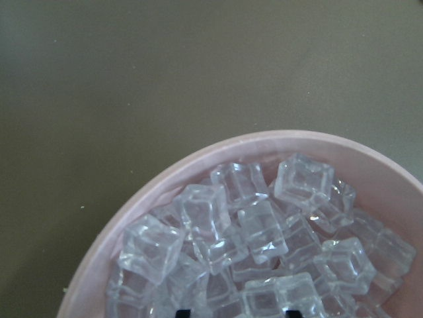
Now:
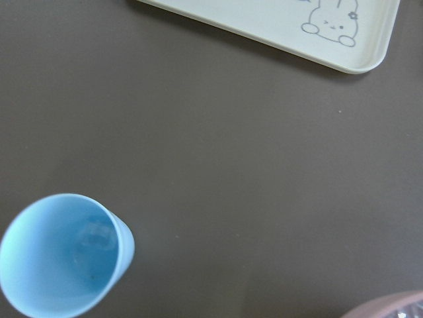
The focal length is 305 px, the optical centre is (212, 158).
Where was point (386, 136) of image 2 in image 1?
[336, 28]
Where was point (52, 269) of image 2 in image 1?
out of view
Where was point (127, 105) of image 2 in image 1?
out of view
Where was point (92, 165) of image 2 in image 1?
out of view
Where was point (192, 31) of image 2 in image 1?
out of view
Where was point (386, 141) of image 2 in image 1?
[334, 33]
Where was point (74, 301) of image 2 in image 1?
out of view
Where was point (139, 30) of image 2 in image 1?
out of view
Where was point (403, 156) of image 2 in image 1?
[345, 55]
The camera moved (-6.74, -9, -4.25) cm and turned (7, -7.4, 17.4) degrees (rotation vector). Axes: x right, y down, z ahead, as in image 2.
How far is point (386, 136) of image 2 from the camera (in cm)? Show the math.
In image 1: (336, 28)
Lens distortion: small
Without the rotation = (336, 28) rotated by (-7, 7.4, -17.4) degrees = (336, 28)
Shift in y = 28 − 136 = -108 px
Pixels from centre = 28 − 158 = -130 px
Depth = (focal length × move down − pixels from centre × move ahead) ÷ shift = (305 × (-9) − (-130) × (-4.25)) ÷ (-108) = (-2745 − 552.5) ÷ (-108) = -3297.5 ÷ (-108) = 30.5 cm
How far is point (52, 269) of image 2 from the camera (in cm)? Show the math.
In image 1: out of view, so can't triangulate
Depth by eye ≈ 23.4 cm
